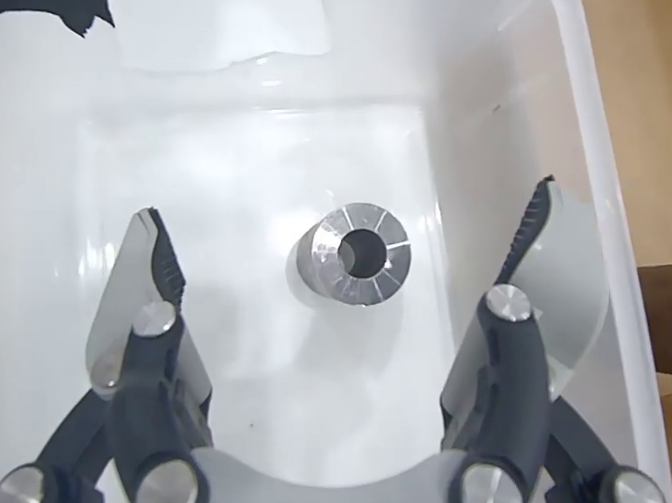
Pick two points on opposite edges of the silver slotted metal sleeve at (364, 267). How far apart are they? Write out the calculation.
Actual size: about 3.8 cm
Endpoints: (324, 216), (388, 298)
Size in pixels = sqrt((388 - 324)^2 + (298 - 216)^2) = 104 px
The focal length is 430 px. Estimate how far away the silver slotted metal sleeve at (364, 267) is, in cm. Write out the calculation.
Depth = focal length * actual size / size in pixels = 430 * 3.8 / 104 = 15.7 cm
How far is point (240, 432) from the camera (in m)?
0.185
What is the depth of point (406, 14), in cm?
15.4
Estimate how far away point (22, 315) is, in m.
0.171
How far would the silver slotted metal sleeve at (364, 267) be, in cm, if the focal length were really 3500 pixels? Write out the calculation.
Depth = focal length * actual size / size in pixels = 3500 * 3.8 / 104 = 127.9 cm
